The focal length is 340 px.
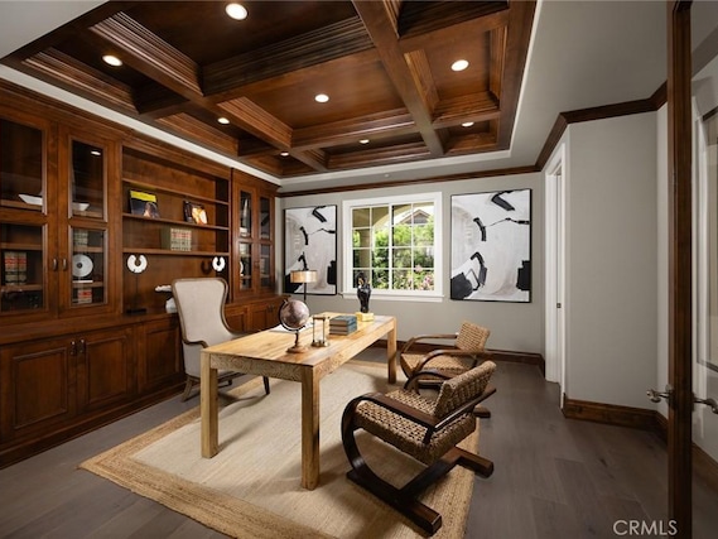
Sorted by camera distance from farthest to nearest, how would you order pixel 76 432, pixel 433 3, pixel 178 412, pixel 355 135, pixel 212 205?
pixel 212 205 → pixel 355 135 → pixel 178 412 → pixel 76 432 → pixel 433 3

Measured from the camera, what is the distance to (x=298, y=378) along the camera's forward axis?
1985 millimetres

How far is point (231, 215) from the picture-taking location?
427 centimetres

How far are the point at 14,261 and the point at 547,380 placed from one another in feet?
15.8

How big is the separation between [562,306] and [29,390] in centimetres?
422

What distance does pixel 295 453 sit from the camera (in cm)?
226

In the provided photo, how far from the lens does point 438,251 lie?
15.9 ft

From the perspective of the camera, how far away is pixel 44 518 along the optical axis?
1657 millimetres

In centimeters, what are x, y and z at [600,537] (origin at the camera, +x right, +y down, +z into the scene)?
(112, 125, 165)

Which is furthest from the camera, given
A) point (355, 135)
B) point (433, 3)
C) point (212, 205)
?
point (212, 205)

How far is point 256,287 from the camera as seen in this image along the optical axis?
4.81 metres

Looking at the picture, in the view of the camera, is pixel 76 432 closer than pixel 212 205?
Yes

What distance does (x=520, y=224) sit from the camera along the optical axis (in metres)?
4.40

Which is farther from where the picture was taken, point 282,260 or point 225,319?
point 282,260

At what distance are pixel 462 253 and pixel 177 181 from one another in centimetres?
366

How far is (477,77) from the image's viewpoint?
2.72 metres

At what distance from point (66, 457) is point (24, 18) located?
2605mm

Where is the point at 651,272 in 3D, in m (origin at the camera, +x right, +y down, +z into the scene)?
(2.22, 0.02, 2.71)

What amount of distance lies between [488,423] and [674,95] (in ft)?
7.91

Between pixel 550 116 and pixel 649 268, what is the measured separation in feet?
4.70

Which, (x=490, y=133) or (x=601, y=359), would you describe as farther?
(x=490, y=133)

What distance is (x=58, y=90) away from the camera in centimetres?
244

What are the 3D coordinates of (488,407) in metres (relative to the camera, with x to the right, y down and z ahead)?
(1.15, 1.22, 3.10)
